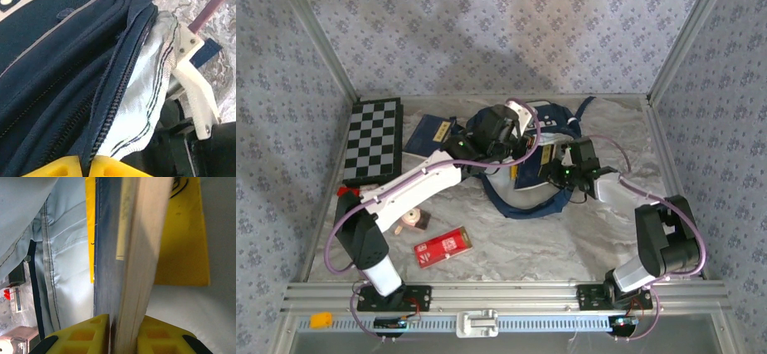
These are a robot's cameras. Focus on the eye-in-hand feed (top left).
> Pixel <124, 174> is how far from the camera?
8.1 cm.
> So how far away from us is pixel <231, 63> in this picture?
47.6 cm.
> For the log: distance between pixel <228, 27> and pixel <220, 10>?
3.3 cm.
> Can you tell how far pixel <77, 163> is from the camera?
8.5 cm.
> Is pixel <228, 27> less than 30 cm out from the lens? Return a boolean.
False
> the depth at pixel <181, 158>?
19.1 cm.
